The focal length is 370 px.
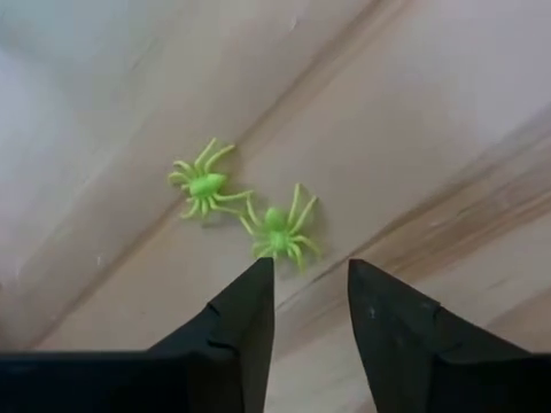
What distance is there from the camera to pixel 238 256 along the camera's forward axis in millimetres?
141

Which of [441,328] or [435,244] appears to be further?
[435,244]

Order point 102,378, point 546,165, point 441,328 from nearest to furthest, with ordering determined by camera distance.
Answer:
1. point 102,378
2. point 441,328
3. point 546,165

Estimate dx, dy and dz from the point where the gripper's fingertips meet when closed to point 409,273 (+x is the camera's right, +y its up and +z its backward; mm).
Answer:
(33, -2, -13)

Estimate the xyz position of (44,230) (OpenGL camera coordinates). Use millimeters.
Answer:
(-106, -11, -169)

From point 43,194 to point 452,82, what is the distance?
169 mm

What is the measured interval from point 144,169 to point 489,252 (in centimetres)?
12.6

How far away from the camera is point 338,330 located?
13.3 centimetres

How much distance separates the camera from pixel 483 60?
10.5 centimetres

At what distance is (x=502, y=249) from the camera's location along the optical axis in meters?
0.112

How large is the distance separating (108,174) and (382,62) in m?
0.113

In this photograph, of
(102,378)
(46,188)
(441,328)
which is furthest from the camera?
(46,188)

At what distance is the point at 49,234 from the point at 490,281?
7.03 inches

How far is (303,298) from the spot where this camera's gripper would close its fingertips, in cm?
3.0

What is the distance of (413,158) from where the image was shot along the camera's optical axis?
11.6cm

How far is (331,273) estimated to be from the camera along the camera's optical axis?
131mm

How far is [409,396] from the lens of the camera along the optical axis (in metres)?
0.067

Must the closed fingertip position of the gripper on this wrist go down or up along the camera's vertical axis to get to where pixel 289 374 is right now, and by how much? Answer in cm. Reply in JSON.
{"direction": "down", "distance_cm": 4.5}

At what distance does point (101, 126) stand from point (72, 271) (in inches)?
2.67

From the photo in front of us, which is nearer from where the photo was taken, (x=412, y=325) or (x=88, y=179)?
(x=412, y=325)

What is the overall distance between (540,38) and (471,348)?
0.297 feet

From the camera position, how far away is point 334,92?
0.393ft

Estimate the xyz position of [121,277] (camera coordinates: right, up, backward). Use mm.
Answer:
(-67, -30, -160)

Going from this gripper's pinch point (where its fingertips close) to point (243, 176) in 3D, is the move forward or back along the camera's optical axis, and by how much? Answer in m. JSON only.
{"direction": "forward", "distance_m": 0.025}

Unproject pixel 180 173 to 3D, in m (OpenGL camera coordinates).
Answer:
(-0.036, 0.012, -0.142)

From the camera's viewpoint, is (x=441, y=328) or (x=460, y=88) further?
(x=460, y=88)

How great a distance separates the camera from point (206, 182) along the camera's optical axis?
0.447 ft
